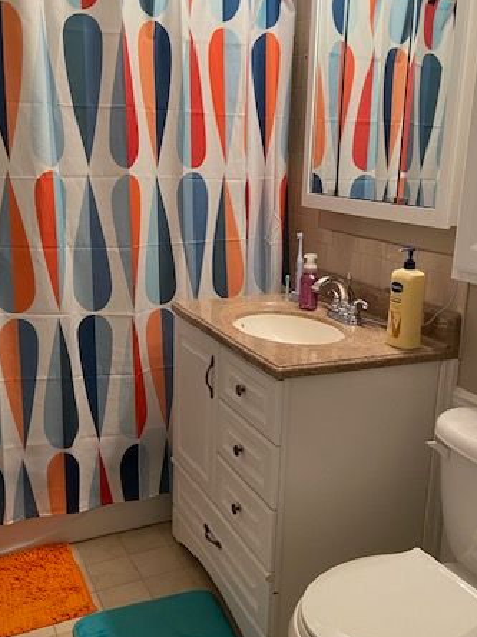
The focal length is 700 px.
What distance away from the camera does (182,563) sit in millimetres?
2421

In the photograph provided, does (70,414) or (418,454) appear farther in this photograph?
(70,414)

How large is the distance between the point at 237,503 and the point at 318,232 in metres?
1.02

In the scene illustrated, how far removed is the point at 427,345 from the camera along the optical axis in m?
1.90

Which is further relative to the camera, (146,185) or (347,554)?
(146,185)

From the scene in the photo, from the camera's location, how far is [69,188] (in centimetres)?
226

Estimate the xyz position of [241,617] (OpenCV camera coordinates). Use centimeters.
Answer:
(1, 87, 200)

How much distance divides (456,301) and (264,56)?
1120mm

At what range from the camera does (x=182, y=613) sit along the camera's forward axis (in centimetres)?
215

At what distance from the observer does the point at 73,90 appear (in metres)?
2.20

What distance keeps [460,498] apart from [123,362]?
1.28m

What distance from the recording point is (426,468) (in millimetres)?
1950

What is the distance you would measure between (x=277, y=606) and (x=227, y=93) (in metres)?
1.63

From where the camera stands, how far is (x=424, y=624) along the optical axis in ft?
4.57

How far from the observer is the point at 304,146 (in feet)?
8.05

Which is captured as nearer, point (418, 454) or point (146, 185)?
point (418, 454)

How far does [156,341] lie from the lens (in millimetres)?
2482

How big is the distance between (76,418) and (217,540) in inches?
26.0

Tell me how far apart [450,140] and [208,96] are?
2.95 feet

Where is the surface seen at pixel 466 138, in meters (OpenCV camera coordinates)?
(0.58, -0.46, 1.78)

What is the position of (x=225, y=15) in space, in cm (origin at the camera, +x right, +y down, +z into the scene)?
(-4, -100, 232)
